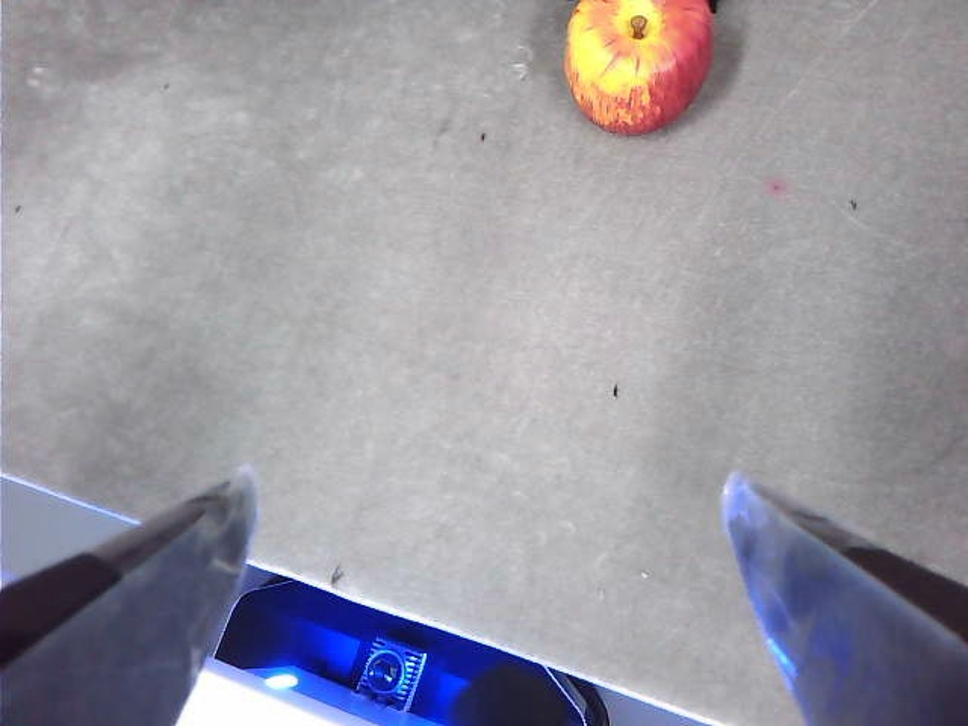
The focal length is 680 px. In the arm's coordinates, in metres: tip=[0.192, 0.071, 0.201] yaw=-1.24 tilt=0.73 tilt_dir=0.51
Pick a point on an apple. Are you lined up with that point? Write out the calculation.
Apple: at (637, 53)
Going straight down, the gripper lands at: (557, 557)
Error right in the picture: about 0.045 m
Error up in the picture: about 0.216 m
Picture right, in the arm's axes = (cos(yaw), sin(yaw)) = (cos(-1.24), sin(-1.24)) = (0.325, -0.946)
Picture up, in the arm's axes = (-sin(yaw), cos(yaw)) = (0.946, 0.325)
Move = error right * picture right + error up * picture up = 0.045 * (0.325, -0.946) + 0.216 * (0.946, 0.325) = (0.219, 0.028) m
Goal = tip + move = (0.192, 0.071) + (0.219, 0.028) = (0.411, 0.099) m
Length of the move = sqrt(0.219^2 + 0.028^2) = 0.221 m
Lined up (within 0.02 m)? 0.221 >= 0.02, so no
